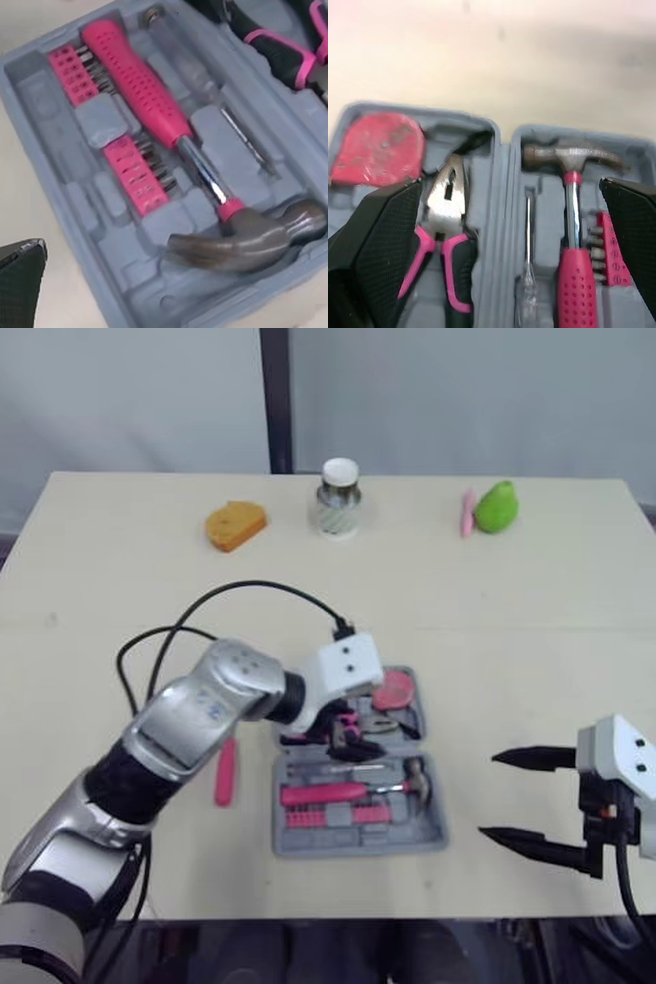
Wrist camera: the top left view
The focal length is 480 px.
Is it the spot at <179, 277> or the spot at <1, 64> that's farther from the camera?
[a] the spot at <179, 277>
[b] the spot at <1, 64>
[b] the spot at <1, 64>
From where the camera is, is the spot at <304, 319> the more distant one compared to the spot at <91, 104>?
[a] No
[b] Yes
[a] No
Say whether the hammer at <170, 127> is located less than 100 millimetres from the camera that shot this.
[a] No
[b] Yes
[a] No
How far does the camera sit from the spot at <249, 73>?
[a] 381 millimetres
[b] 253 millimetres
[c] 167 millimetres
[b] 253 millimetres
